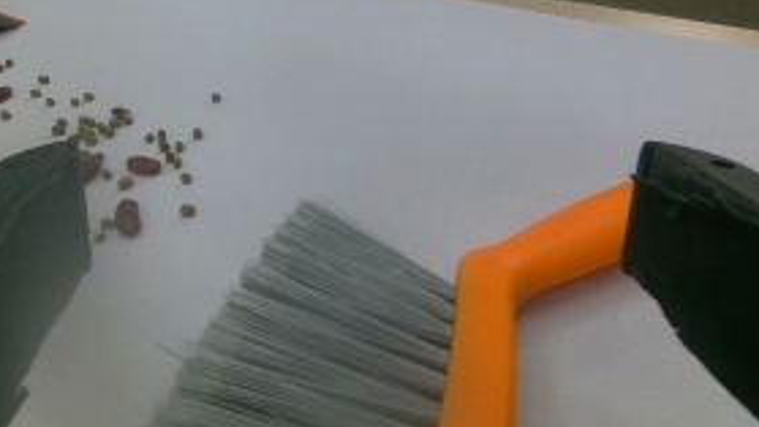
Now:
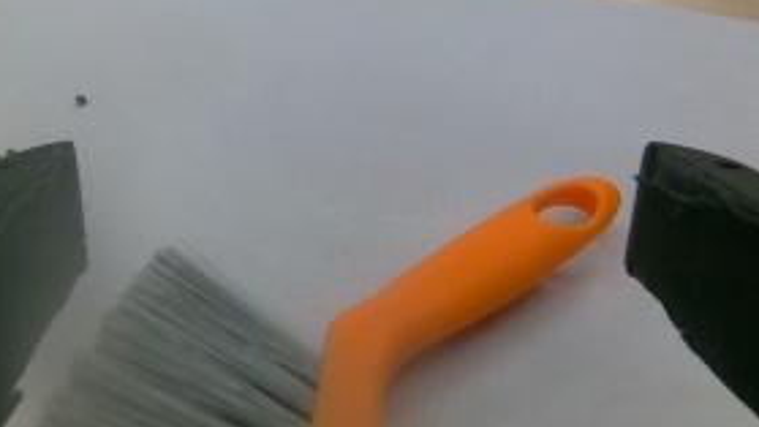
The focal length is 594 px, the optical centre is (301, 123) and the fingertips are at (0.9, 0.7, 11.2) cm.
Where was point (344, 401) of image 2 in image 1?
[481, 316]
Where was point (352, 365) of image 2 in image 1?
[485, 288]
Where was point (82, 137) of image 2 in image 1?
[219, 125]
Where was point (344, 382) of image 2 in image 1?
[479, 300]
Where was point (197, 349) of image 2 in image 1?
[347, 267]
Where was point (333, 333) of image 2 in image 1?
[465, 265]
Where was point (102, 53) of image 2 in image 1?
[228, 64]
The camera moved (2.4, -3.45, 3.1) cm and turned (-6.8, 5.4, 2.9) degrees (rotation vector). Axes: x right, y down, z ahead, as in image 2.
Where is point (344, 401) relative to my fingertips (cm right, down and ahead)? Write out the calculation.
In image 1: (481, 316)
Lens distortion: small
Corrected for the turn = (481, 316) rotated by (6.8, -5.4, -2.9) degrees = (424, 230)
Parallax in y = 230 - 401 = -171 px
Pixels from centre = 230 - 123 = 107 px
Depth = (focal length × move down - pixels from centre × move ahead) / parallax = (594 × (-3.45) - 107 × 3.1) / (-171) = (-2049.3 - 331.7) / (-171) = -2381 / (-171) = 13.9 cm
Right of the camera = (x - centre x) × depth / focal length = (344 - 301) × 13.9 / 594 = 1.0 cm
Down from the camera = (y - centre y) × depth / focal length = (401 - 123) × 13.9 / 594 = 6.5 cm
Offset = (right, down, depth) - fingertips = (1.0, 6.5, 13.9) - (0.9, 0.7, 11.2) = (0.1, 5.8, 2.7) cm
Would the fingertips close on that exact spot? no
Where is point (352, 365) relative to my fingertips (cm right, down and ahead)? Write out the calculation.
In image 1: (485, 288)
Lens distortion: small
Corrected for the turn = (485, 288) rotated by (6.8, -5.4, -2.9) degrees = (427, 204)
Parallax in y = 204 - 365 = -161 px
Pixels from centre = 204 - 123 = 81 px
Depth = (focal length × move down - pixels from centre × move ahead) / parallax = (594 × (-3.45) - 81 × 3.1) / (-161) = (-2049.3 - 251.1) / (-161) = -2300.4 / (-161) = 14.3 cm
Right of the camera = (x - centre x) × depth / focal length = (352 - 301) × 14.3 / 594 = 1.2 cm
Down from the camera = (y - centre y) × depth / focal length = (365 - 123) × 14.3 / 594 = 5.8 cm
Offset = (right, down, depth) - fingertips = (1.2, 5.8, 14.3) - (0.9, 0.7, 11.2) = (0.3, 5.1, 3.1) cm
Would the fingertips close on that exact spot? no
